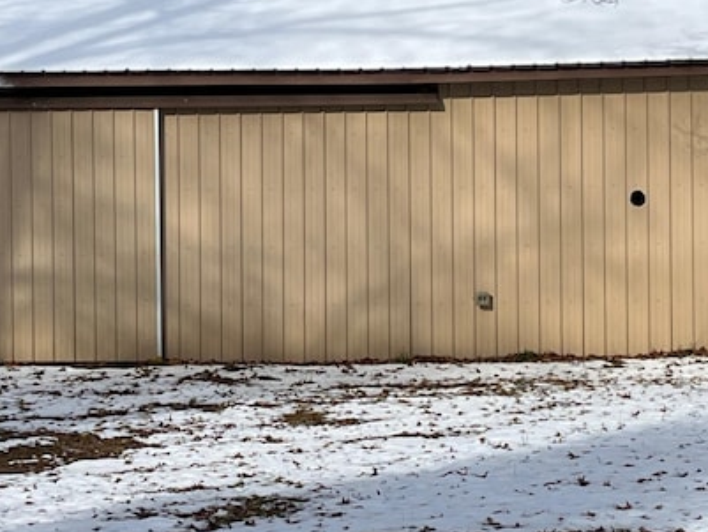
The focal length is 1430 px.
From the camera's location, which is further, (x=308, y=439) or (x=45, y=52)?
(x=45, y=52)

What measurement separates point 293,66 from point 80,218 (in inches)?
97.8

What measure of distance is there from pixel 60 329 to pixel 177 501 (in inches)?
249

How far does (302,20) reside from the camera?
48.6 ft

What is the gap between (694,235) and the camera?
1331 cm

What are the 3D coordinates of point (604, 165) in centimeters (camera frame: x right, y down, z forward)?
(233, -94, 1339)

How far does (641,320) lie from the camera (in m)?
13.3

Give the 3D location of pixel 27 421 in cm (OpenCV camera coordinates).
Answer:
(-237, 113, 1033)

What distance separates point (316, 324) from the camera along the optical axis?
1345 centimetres

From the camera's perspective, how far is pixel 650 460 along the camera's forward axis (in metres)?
8.41

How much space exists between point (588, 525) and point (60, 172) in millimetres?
8045

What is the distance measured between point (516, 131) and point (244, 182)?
2591 millimetres

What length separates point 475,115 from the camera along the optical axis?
13.4 metres

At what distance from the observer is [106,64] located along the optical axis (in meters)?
13.4

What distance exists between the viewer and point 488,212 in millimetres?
13432

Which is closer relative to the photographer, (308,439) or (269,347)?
(308,439)

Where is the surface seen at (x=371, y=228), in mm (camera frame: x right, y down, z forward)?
(165, -348, 13441)

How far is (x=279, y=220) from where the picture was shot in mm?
13418

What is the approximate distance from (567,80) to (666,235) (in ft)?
5.59

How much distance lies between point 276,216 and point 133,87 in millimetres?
1808
